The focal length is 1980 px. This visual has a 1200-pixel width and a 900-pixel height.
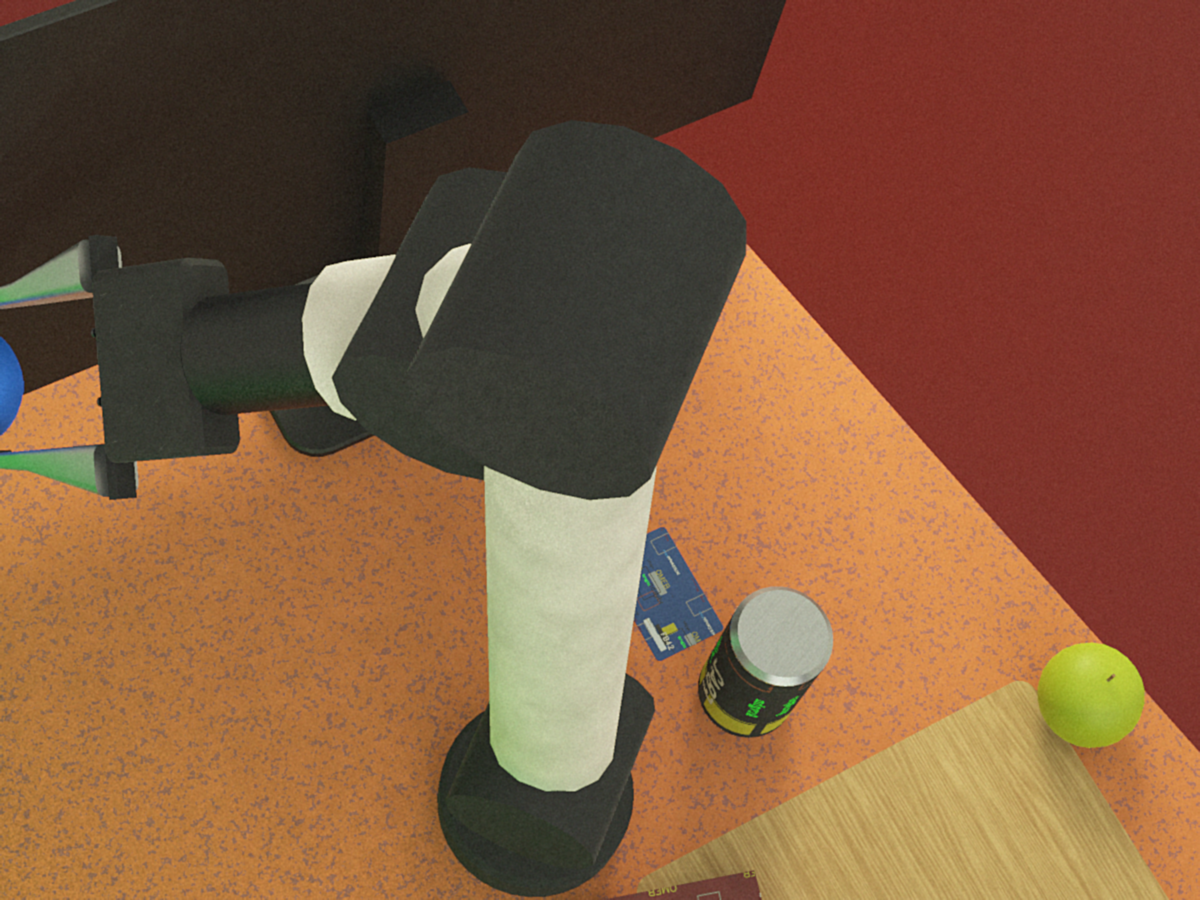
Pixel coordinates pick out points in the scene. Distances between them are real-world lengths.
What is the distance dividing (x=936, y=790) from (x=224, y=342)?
0.65m

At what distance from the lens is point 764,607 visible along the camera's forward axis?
1247 millimetres

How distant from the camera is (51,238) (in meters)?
1.12

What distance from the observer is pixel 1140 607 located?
2303mm

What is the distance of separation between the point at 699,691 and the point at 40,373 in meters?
0.48

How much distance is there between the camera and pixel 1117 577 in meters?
2.31

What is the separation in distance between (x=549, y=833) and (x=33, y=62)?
1.687 feet

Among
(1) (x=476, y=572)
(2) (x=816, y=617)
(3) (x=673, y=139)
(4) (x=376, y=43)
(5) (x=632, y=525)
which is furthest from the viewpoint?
(3) (x=673, y=139)

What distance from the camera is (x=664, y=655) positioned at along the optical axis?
1354 mm

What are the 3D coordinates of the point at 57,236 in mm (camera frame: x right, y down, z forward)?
(-307, -121, 1122)

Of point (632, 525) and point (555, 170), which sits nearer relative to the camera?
point (555, 170)

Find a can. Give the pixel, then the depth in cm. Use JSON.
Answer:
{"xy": [764, 661], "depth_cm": 123.2}

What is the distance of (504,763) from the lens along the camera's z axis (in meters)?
1.14

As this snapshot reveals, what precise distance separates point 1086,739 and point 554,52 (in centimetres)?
57.4

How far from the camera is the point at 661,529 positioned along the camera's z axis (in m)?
1.39

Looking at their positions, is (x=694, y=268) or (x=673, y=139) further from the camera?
(x=673, y=139)

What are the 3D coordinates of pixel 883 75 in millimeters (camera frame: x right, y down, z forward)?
(368, -486, 2573)

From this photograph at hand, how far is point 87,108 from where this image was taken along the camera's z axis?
103.2cm
